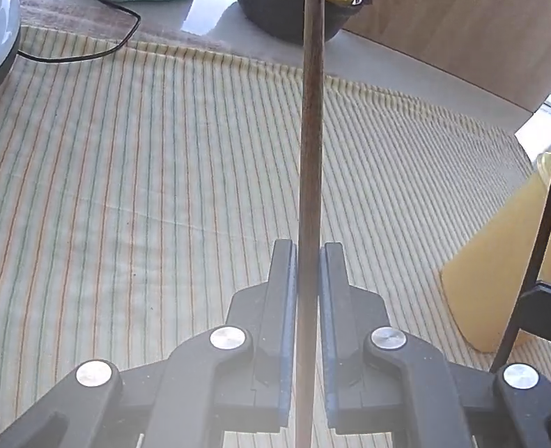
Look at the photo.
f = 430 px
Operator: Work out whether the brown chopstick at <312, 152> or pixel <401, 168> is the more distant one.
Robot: Pixel <401, 168>.
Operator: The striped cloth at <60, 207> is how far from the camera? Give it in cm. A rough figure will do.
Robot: About 24 cm.
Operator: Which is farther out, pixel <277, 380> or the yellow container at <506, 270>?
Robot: The yellow container at <506, 270>.
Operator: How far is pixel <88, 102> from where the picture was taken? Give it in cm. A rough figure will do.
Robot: About 29 cm.
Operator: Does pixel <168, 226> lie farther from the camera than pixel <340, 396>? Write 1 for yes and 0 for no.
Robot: 1
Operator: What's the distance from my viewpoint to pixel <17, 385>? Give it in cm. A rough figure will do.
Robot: About 17 cm.
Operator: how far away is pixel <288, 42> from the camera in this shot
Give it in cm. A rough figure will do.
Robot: About 49 cm.
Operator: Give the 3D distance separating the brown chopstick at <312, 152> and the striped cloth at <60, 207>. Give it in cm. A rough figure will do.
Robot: About 18 cm.
